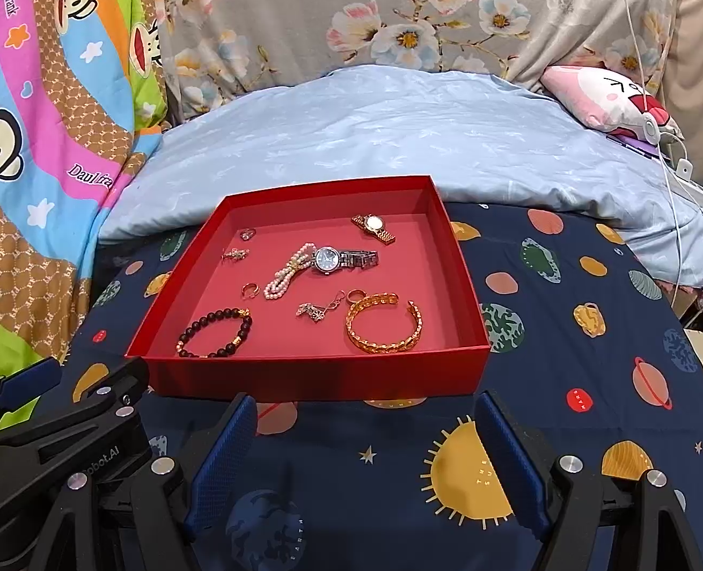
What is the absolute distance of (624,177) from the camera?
400 millimetres

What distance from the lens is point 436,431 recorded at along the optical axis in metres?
0.18

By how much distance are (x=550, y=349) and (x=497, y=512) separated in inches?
5.15

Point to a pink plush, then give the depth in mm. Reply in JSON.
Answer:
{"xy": [605, 95], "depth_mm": 586}

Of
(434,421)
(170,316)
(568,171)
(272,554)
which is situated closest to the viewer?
(272,554)

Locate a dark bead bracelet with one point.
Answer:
[214,333]

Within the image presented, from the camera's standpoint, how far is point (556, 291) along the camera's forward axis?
10.32 inches

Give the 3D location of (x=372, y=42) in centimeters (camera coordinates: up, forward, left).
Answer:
(78.6, 86.1, -5.6)

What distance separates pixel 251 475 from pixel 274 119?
0.73 metres

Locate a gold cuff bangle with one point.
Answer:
(383,324)

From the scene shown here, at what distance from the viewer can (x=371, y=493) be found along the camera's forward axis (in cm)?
16.1

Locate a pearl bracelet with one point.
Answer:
(288, 271)

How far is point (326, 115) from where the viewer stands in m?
0.67

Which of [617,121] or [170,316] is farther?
[617,121]

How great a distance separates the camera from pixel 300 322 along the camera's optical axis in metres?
0.27

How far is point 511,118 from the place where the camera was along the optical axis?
638mm

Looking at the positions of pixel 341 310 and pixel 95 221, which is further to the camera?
pixel 95 221

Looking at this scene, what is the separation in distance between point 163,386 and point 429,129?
56.1 centimetres

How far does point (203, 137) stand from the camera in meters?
0.68

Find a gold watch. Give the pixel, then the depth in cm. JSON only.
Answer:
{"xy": [373, 226], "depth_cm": 34.4}

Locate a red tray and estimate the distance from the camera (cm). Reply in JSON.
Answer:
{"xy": [309, 376], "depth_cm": 18.8}

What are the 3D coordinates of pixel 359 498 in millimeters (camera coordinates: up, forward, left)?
(-120, 160, -4)

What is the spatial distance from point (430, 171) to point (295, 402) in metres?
0.32
